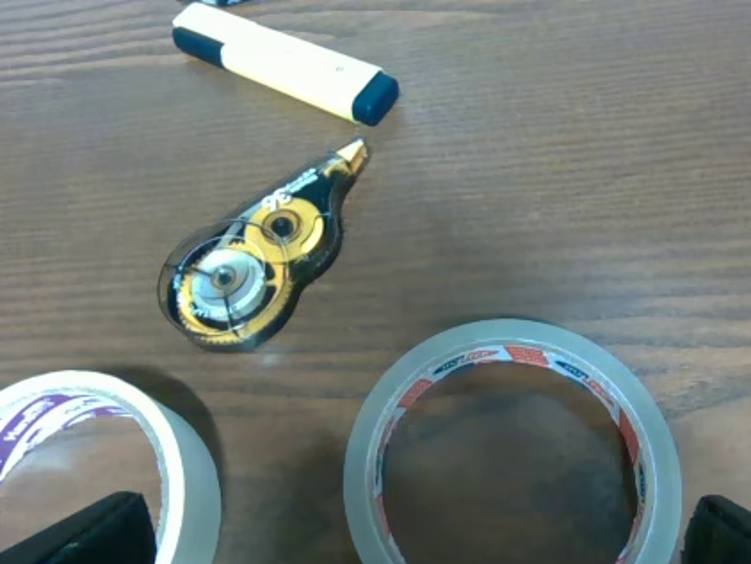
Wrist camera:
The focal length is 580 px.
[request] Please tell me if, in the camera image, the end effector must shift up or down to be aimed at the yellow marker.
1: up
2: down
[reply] 1
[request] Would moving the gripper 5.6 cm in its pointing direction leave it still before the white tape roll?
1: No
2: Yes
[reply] 2
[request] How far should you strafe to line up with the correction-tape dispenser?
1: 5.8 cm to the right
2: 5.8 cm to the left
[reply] 2
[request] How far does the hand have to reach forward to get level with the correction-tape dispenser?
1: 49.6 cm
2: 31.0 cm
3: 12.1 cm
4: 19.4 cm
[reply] 3
